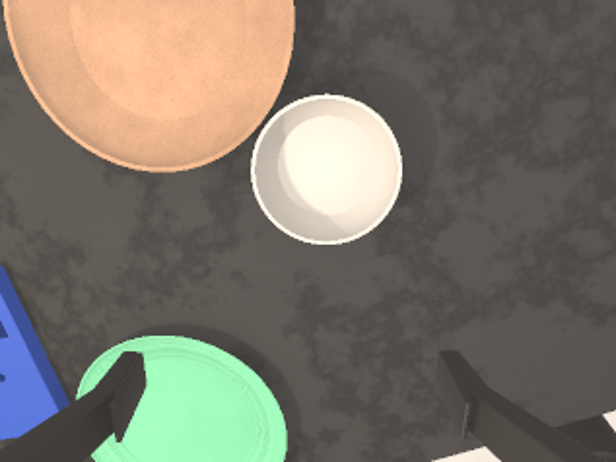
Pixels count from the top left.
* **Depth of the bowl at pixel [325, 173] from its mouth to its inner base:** 1.1 inches
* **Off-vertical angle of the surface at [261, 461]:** 70°
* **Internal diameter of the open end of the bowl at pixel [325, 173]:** 4.2 inches
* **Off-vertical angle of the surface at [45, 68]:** 55°
